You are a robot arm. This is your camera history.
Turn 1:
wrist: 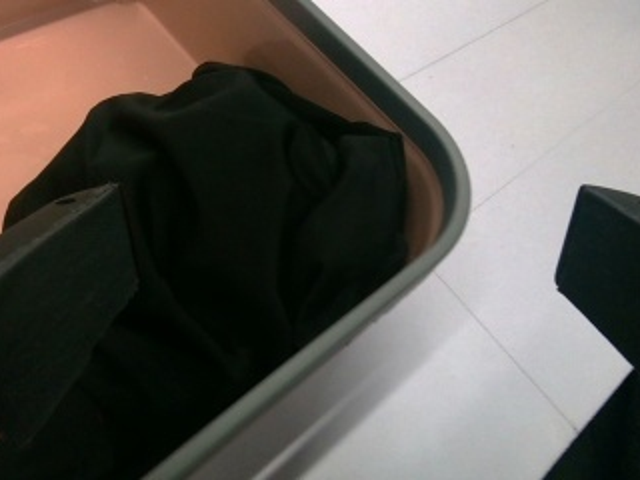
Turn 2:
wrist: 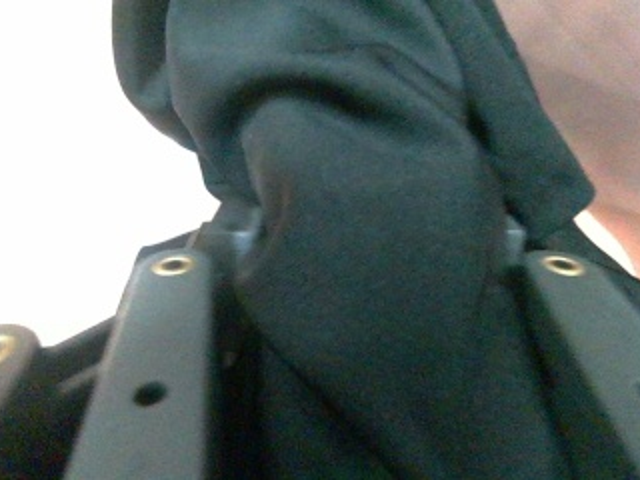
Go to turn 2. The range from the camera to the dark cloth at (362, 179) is 7.7 centimetres.
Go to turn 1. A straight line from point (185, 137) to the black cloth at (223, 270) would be 4.3 centimetres long.
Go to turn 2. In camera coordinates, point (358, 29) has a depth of 8.6 centimetres.
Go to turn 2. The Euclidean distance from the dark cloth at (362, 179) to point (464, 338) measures 3.2 centimetres.
